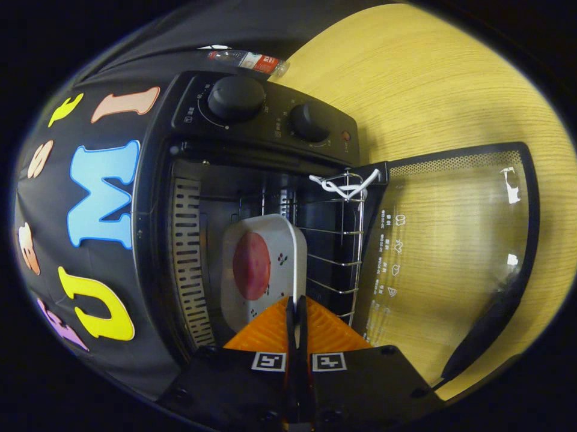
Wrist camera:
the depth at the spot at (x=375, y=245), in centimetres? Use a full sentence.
Relative to the camera, the spot at (x=375, y=245) sits at a depth of 16.4 cm.

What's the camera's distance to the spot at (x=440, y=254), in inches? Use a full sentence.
The estimated depth of the spot at (x=440, y=254) from the camera is 4.2 in.

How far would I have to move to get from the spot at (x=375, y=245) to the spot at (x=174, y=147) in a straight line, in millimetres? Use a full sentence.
The spot at (x=174, y=147) lies at a distance from the spot at (x=375, y=245) of about 184 mm.

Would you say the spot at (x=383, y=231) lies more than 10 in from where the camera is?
no

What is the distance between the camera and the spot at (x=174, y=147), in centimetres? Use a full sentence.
The spot at (x=174, y=147) is at a depth of 9.8 cm.

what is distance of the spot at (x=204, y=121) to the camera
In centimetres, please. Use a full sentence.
The spot at (x=204, y=121) is at a depth of 9.8 cm.

